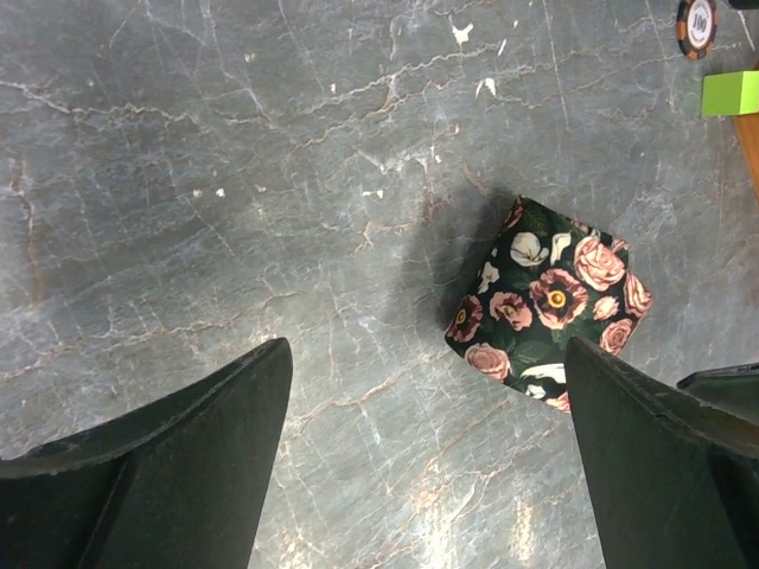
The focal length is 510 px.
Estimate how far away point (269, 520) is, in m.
0.206
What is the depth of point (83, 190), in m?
0.148
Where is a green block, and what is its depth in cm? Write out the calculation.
Pixel: (731, 93)
Endpoints: (730, 73), (734, 116)
Span in pixels = sqrt((734 - 730)^2 + (116 - 73)^2) = 43 px
Real span: about 2.5 cm
Depth = focal length * real span / span in pixels = 510 * 2.5 / 43 = 29.7 cm
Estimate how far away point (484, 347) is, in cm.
20.8
